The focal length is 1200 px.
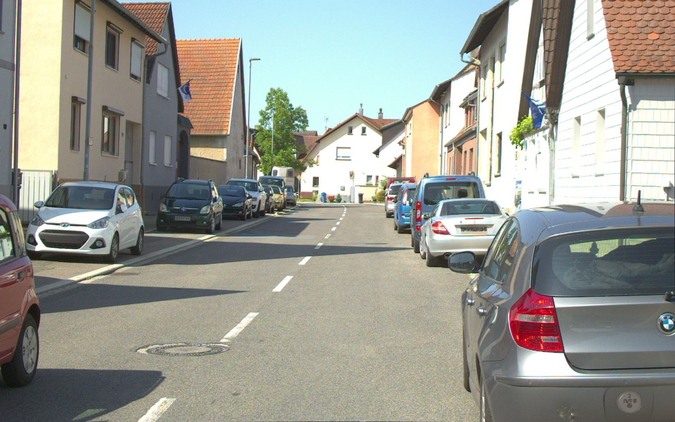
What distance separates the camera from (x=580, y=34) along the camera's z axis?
2513 centimetres

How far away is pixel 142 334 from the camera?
41.5 feet

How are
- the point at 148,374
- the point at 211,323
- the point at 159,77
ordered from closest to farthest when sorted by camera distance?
the point at 148,374 < the point at 211,323 < the point at 159,77

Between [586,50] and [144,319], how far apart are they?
44.5ft

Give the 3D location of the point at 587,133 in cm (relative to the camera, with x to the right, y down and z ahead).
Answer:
(512, -148, 2441)

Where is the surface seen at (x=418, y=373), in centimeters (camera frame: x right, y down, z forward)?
(69, 138, 1007)

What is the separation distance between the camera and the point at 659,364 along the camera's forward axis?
5.59 metres

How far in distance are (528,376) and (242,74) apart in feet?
242

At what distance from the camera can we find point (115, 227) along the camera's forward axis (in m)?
22.7

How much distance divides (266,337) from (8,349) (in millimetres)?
4174

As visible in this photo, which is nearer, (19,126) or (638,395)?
(638,395)

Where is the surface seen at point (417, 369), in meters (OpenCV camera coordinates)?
(0.70, 1.38, 10.33)

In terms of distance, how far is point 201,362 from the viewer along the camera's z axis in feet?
34.5

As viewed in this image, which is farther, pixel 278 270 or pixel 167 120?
pixel 167 120

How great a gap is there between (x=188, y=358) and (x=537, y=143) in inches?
901

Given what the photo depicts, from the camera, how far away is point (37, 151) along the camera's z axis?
33989 mm

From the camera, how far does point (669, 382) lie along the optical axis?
5611 mm

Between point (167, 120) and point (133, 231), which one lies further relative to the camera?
point (167, 120)

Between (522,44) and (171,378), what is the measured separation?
29156mm

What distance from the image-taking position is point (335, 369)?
1034 cm

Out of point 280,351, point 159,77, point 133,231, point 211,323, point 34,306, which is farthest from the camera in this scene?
point 159,77

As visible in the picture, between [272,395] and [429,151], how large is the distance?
68586 mm

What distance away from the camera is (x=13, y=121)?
1124 inches
